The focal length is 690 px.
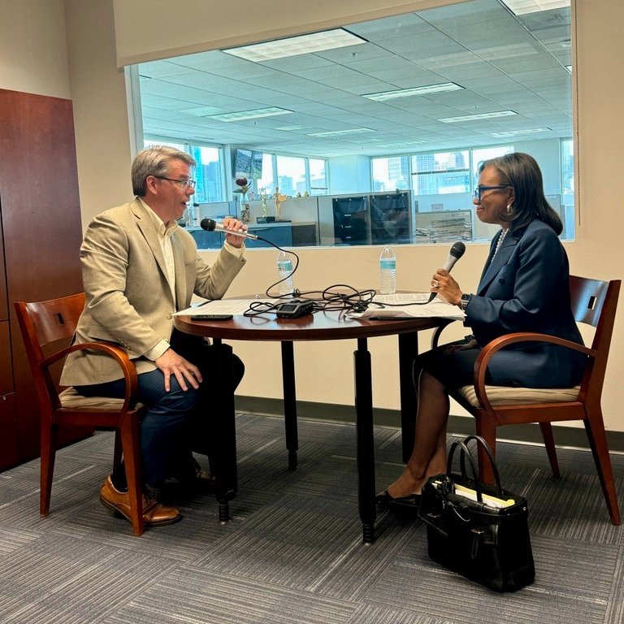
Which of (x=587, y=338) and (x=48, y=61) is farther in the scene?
(x=48, y=61)

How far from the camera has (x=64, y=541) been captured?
2.41m

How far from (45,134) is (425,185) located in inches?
94.2

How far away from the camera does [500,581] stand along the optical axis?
1915mm

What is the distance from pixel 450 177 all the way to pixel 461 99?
285cm

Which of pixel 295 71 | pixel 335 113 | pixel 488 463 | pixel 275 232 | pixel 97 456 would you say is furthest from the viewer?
pixel 335 113

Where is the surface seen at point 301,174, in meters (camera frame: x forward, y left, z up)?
(5.56, 0.09, 1.12)

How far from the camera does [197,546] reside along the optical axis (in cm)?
232

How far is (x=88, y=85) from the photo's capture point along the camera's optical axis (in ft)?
13.0

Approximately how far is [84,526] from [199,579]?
2.16 feet

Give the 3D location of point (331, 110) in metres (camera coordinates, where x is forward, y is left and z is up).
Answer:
(8.52, -0.25, 2.50)

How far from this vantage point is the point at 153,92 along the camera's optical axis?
4.28 m

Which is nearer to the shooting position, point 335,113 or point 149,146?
point 149,146

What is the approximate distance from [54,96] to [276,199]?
1491 mm

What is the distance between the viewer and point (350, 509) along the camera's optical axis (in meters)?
2.61

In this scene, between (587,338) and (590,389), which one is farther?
(587,338)

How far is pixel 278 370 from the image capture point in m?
3.87

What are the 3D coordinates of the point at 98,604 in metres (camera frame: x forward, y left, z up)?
(1.98, 0.62, -0.84)

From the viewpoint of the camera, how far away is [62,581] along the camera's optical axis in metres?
2.12

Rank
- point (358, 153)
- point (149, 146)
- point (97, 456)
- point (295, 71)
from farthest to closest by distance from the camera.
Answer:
point (358, 153) → point (295, 71) → point (97, 456) → point (149, 146)

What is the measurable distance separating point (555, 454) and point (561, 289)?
855 millimetres

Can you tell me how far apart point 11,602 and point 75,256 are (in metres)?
2.02

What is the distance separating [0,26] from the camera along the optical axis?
3473 mm
